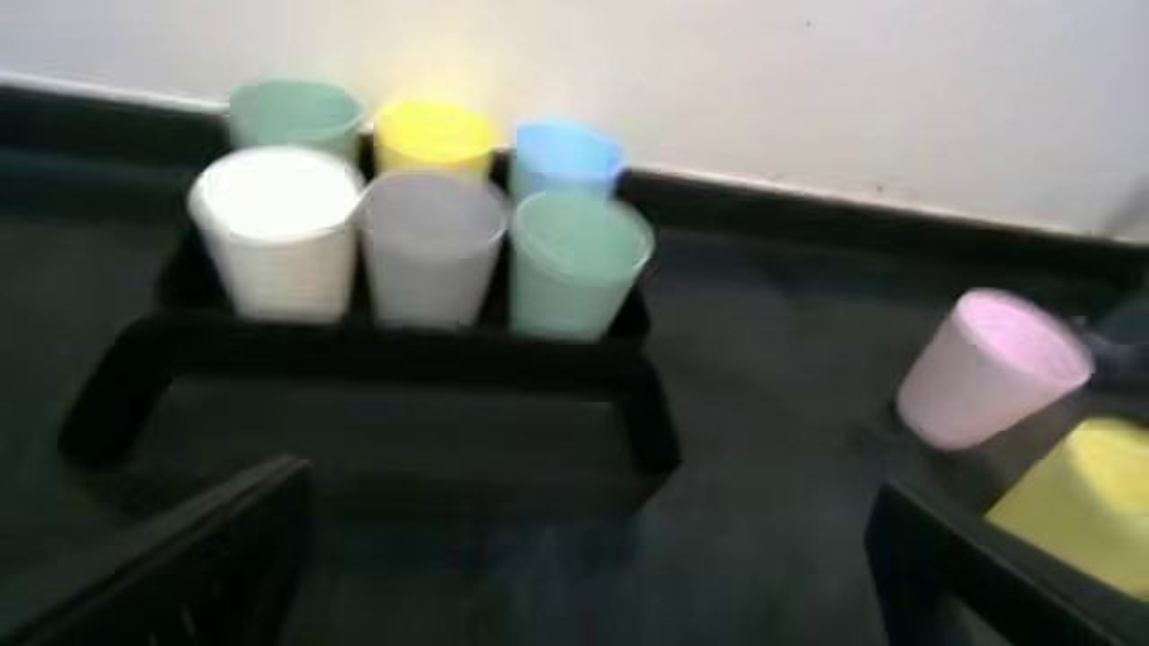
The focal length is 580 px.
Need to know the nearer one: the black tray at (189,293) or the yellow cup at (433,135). black tray
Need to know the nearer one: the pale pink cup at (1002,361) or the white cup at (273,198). white cup
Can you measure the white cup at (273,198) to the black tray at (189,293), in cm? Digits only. 7.8
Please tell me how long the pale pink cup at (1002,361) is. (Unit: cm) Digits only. 10.4
